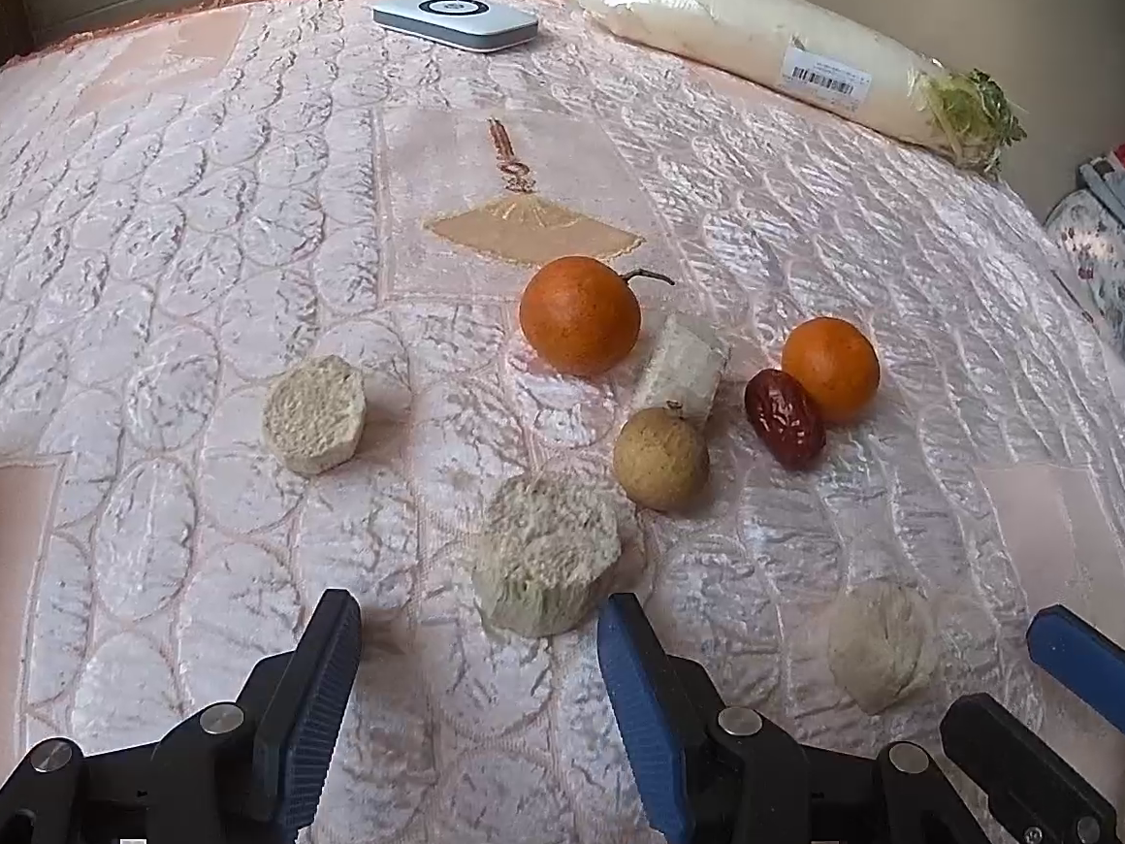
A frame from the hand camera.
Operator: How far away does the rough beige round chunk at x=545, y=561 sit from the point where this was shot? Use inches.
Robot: 4.6 inches
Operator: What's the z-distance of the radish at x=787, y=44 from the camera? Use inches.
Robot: 10.0 inches
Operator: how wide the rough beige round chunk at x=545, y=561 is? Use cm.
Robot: 2.8 centimeters
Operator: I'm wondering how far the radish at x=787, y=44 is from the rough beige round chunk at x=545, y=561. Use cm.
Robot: 34.9 centimeters
